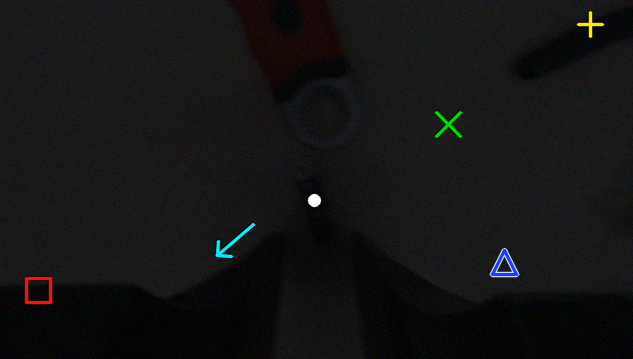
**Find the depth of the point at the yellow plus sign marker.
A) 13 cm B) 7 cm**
A) 13 cm

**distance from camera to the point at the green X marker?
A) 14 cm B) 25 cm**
A) 14 cm

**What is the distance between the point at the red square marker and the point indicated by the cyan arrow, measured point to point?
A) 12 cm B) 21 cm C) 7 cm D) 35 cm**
A) 12 cm

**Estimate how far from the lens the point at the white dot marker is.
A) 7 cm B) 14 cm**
B) 14 cm

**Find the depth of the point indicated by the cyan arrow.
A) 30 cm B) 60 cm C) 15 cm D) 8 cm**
C) 15 cm

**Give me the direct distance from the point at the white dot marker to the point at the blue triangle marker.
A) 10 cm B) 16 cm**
A) 10 cm

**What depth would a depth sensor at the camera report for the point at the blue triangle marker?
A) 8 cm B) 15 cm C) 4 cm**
B) 15 cm

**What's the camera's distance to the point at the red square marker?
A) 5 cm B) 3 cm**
B) 3 cm

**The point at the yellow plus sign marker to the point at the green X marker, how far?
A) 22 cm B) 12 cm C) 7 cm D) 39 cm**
C) 7 cm

